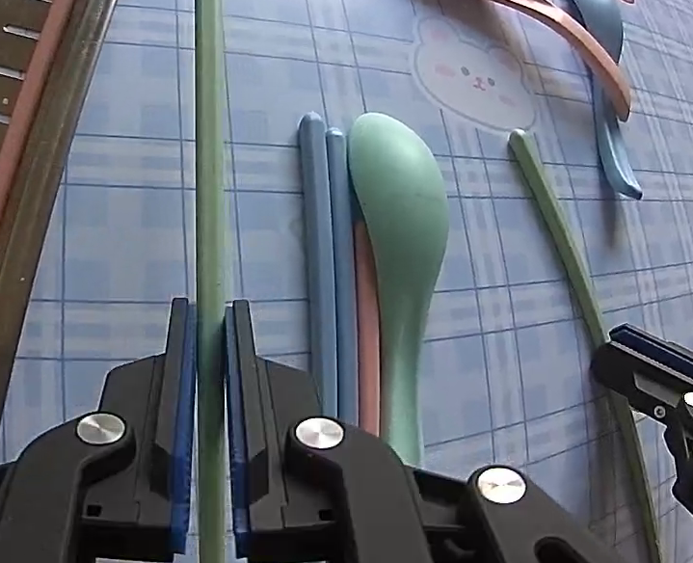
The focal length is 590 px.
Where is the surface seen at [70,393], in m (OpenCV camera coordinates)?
(-0.070, 0.032, 0.143)

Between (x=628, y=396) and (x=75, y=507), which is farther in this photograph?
(x=628, y=396)

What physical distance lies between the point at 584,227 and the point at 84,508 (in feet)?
0.760

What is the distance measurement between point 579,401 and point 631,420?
0.033 meters

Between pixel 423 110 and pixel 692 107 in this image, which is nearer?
pixel 423 110

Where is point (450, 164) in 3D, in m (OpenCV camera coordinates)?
(0.040, -0.042, 0.219)

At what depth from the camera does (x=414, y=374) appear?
184mm

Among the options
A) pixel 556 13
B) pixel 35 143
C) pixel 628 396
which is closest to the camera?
pixel 35 143

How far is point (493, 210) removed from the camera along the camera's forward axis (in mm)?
223

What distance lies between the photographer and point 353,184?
186 mm

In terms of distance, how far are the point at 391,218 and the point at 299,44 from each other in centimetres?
7.4

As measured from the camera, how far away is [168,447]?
0.079 m

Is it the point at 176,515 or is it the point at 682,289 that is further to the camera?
the point at 682,289

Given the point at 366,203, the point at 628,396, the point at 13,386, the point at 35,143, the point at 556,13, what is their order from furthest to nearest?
1. the point at 556,13
2. the point at 628,396
3. the point at 366,203
4. the point at 13,386
5. the point at 35,143

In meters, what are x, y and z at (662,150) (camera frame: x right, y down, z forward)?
(0.182, -0.062, 0.297)

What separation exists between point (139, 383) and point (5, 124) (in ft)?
0.339

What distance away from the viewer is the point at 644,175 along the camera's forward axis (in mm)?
281

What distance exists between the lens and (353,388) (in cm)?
17.5

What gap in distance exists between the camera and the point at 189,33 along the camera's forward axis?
182mm

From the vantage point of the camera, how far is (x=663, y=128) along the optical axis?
0.305 meters

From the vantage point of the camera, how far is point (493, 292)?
0.214 metres

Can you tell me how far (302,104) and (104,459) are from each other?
14.9 cm

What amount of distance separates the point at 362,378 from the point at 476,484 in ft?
0.334
